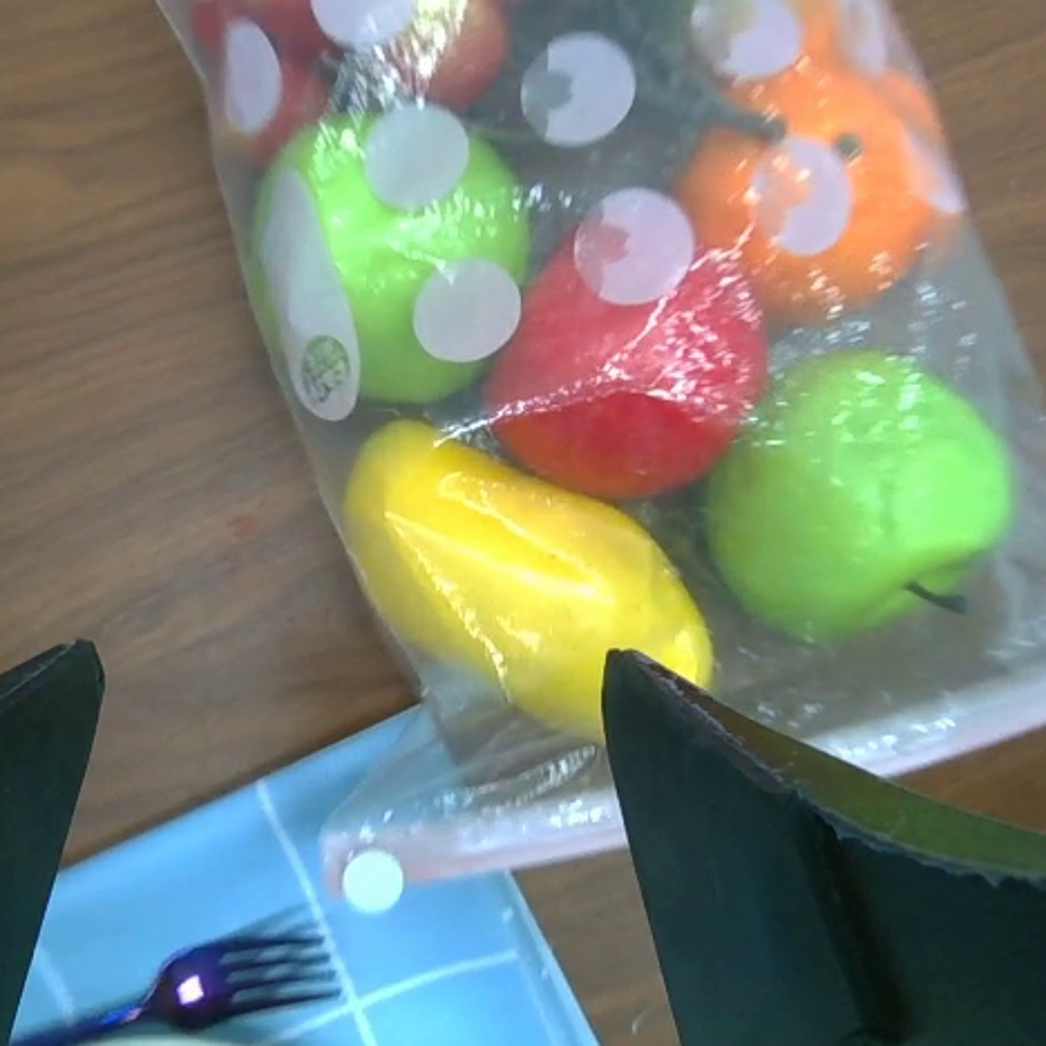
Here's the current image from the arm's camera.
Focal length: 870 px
<question>Verify: width of the green apple > 35 mm?
A) No B) Yes</question>
<answer>B</answer>
<question>Tell me how far into the scene the orange sits, measured from the camera.
A) 194 mm B) 284 mm</question>
<answer>A</answer>
<question>How much is the distance from the red fruit at column 629, row 396 to the green apple at column 852, row 486?
A) 32 mm B) 63 mm</question>
<answer>B</answer>
<question>the purple fork or the green apple nearer to camera
A) the green apple B) the purple fork</question>
<answer>A</answer>
